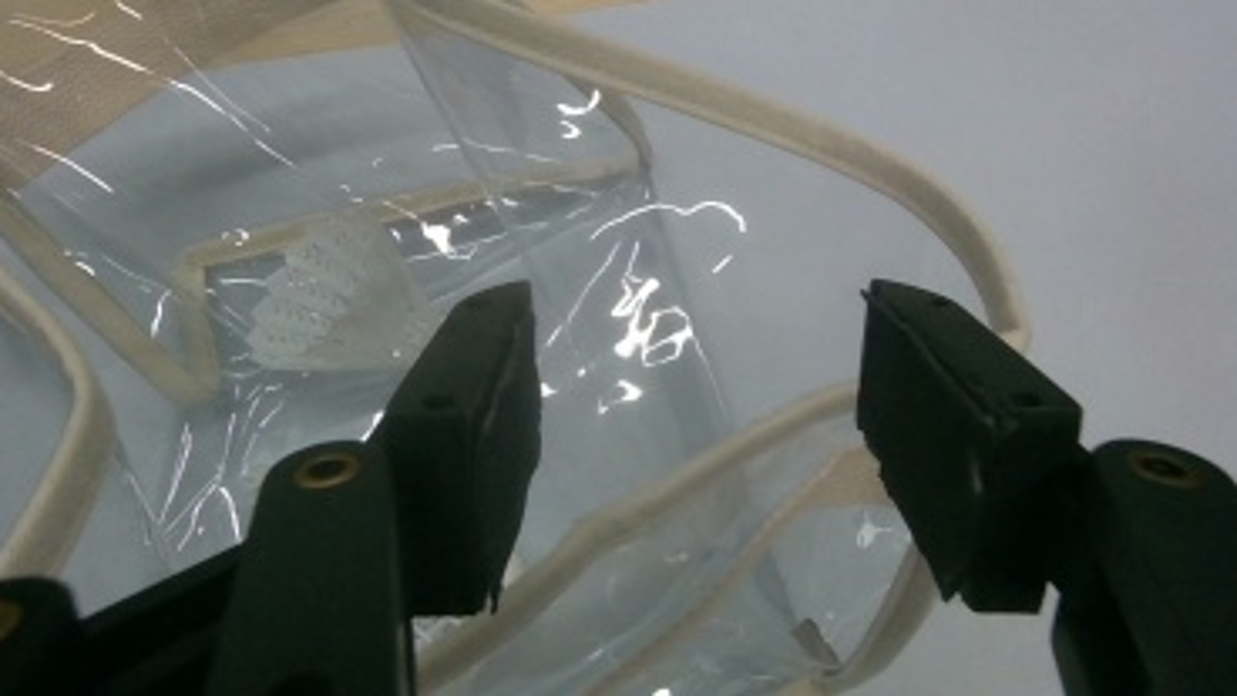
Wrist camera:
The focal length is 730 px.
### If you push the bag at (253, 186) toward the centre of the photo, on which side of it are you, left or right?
left

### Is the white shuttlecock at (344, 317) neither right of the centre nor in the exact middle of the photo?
yes

